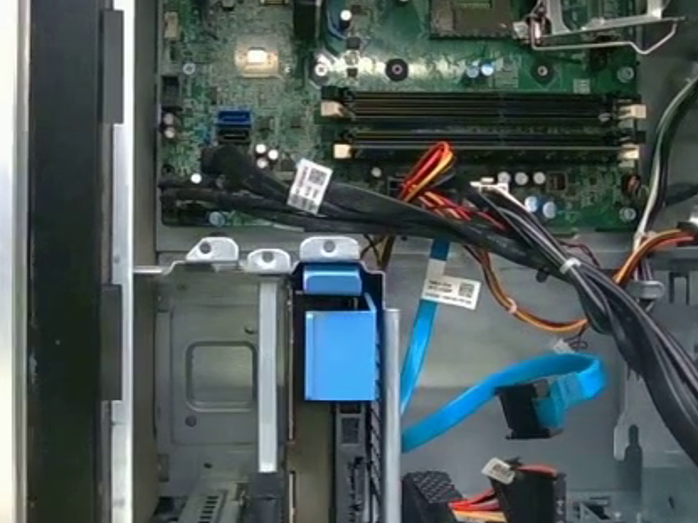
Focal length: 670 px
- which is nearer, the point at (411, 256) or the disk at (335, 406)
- The disk at (335, 406)
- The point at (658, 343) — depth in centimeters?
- 26.1 cm
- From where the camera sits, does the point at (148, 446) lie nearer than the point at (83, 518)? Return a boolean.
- False
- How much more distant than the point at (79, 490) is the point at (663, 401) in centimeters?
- 7.2 cm
